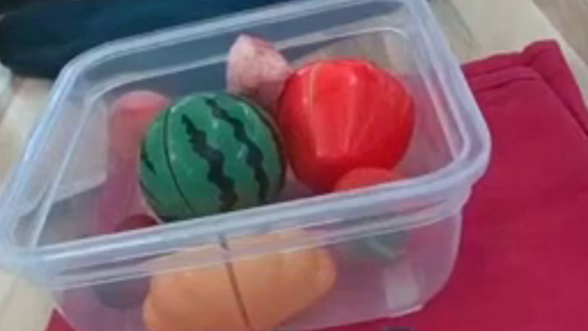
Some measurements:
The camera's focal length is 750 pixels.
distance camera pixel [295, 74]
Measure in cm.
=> 33 cm
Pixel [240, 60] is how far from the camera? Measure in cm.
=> 33 cm
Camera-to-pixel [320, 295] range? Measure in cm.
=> 25 cm
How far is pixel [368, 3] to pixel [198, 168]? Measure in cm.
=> 12 cm
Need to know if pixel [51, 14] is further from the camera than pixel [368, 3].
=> yes
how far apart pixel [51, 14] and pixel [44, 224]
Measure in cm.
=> 34 cm
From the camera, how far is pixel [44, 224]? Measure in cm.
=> 28 cm
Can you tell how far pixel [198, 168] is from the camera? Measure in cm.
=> 29 cm
